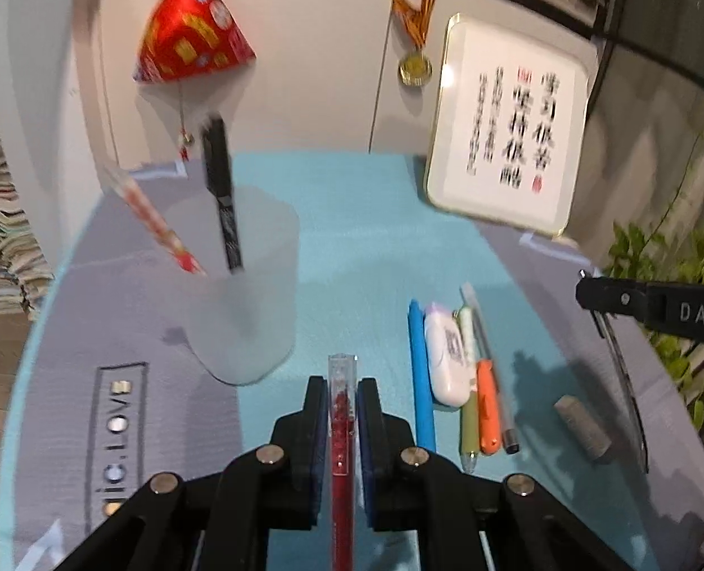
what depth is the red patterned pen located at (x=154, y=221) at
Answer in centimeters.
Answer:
13.3 cm
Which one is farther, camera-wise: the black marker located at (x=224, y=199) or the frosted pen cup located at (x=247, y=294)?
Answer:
The black marker
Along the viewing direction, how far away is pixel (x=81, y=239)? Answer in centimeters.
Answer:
27.0 cm
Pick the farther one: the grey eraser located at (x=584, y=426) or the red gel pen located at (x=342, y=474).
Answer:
The grey eraser
